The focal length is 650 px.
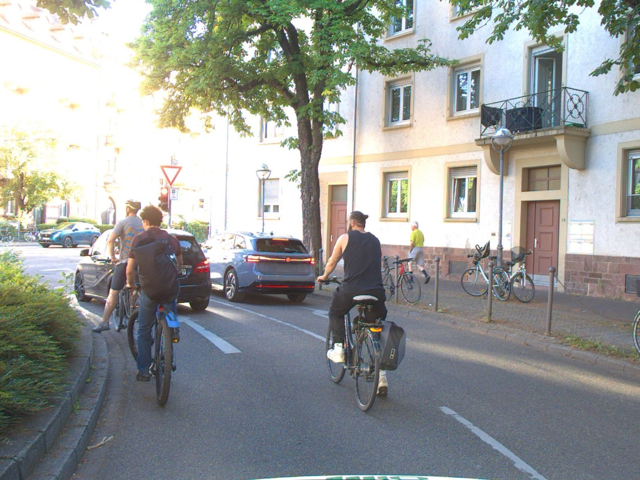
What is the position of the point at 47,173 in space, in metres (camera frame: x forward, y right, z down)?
(48.69, -20.19, -4.72)

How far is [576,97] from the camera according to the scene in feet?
53.2

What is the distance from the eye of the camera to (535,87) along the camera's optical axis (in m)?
17.8

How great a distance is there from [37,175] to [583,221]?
4208cm

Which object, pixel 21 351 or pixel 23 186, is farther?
pixel 23 186

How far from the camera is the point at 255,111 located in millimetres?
22404

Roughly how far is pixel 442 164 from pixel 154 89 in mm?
9996

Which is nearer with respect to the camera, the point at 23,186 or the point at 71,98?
the point at 23,186

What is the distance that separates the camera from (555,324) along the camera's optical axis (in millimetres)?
11022

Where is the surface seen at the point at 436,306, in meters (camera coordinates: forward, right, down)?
(13.41, 2.42, 1.33)

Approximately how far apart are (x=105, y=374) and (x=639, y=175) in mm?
13063

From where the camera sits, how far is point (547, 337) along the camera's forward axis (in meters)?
9.77

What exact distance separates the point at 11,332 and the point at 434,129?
56.8 feet

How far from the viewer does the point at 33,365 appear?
15.8ft

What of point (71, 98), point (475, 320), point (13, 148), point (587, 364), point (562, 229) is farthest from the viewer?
point (71, 98)

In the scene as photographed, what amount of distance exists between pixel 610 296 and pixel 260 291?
817 cm

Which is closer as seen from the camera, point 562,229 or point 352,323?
point 352,323

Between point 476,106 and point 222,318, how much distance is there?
39.5 feet

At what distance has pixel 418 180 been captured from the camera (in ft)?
70.0

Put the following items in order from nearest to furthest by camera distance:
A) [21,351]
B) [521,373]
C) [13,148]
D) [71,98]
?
1. [21,351]
2. [521,373]
3. [13,148]
4. [71,98]

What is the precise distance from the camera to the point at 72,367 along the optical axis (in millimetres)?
5859

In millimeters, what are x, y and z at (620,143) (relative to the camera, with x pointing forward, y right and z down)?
(15044, 7105, -2171)

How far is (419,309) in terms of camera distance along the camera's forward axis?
1330 cm
